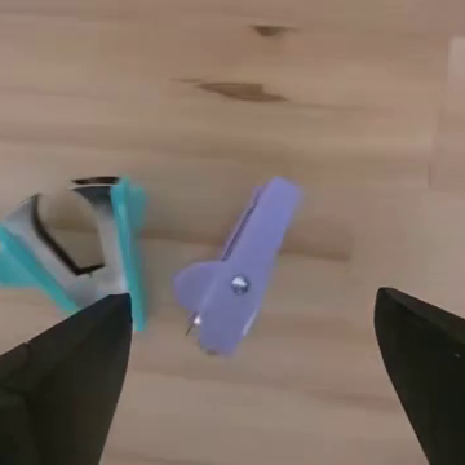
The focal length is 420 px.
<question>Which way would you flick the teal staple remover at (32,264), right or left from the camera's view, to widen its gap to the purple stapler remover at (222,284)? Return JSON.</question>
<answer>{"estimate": "left"}</answer>
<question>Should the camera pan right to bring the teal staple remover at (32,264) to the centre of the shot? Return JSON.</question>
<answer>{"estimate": "no"}</answer>
